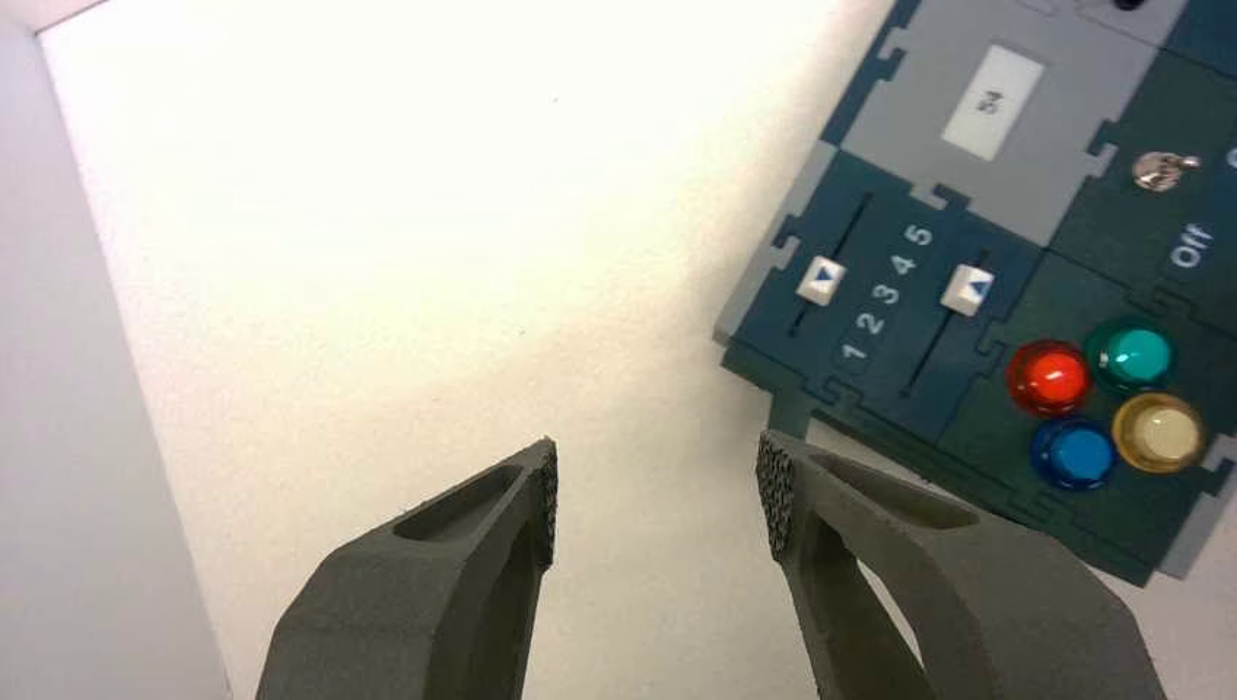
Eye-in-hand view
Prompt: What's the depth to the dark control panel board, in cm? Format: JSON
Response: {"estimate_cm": 27.1}

